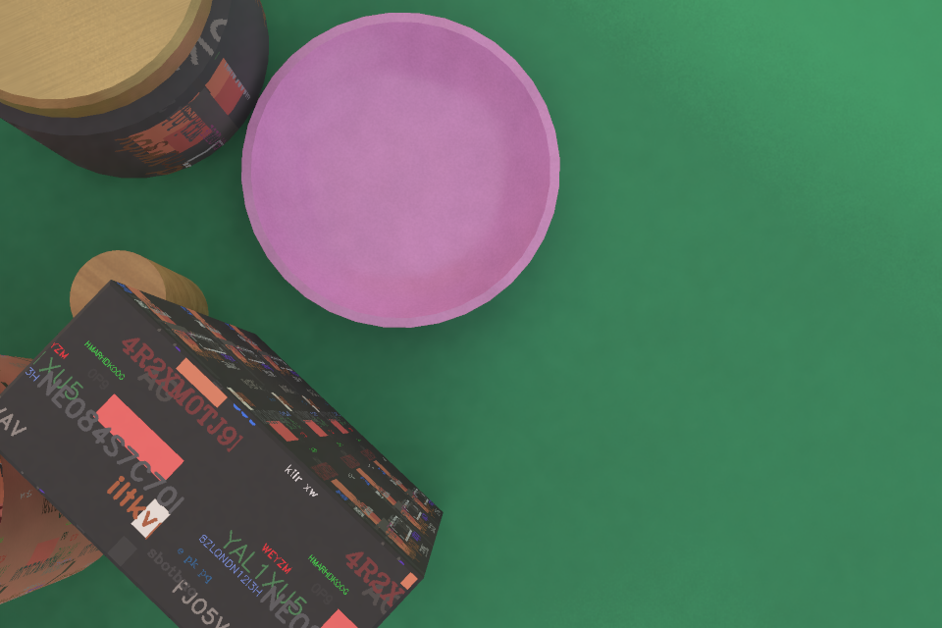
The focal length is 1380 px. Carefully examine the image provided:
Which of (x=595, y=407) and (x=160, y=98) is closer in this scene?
(x=160, y=98)

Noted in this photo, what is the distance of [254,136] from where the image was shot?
0.433 metres

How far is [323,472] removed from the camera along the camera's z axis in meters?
0.278

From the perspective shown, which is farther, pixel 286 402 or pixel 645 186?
pixel 645 186

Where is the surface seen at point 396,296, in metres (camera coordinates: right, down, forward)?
(-0.024, -0.005, 0.438)

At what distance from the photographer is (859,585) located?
1.447ft

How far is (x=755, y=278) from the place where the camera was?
44.8 centimetres

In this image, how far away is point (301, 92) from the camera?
17.37 inches

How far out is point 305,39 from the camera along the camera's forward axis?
1.491 ft

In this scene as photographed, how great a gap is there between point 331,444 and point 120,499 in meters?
0.083

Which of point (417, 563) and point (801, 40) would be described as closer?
point (417, 563)

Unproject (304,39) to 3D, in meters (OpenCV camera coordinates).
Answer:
(-0.055, -0.090, 0.454)

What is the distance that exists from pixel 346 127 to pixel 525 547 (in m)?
0.147

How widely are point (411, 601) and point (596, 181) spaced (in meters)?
0.149

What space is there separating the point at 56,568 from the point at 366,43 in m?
0.186

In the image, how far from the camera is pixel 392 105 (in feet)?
1.472

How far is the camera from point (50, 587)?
44.1 cm
